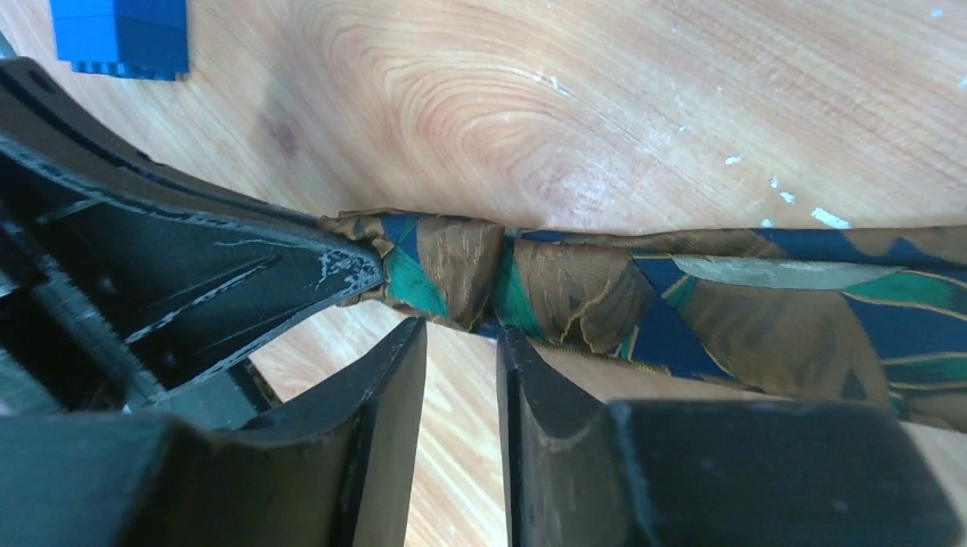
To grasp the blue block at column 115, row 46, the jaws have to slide left.
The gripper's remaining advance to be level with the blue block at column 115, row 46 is 5 inches.
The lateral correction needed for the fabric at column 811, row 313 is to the right.
